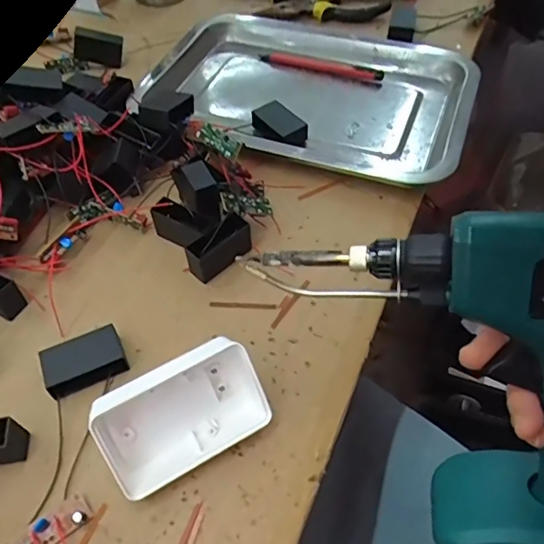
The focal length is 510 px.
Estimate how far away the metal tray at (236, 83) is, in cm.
50.6
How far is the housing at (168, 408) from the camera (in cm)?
28.9
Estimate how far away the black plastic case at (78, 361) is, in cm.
33.0
